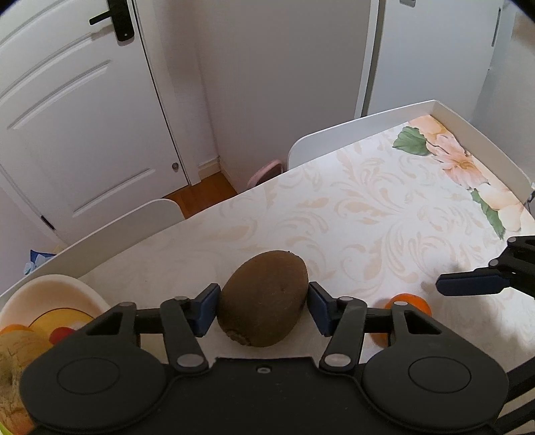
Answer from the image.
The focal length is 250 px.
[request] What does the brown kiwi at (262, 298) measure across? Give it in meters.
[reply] 0.05
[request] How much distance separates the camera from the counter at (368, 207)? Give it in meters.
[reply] 0.21
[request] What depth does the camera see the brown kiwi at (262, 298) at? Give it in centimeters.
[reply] 13
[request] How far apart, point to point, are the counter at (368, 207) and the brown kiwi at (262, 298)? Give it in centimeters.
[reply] 14
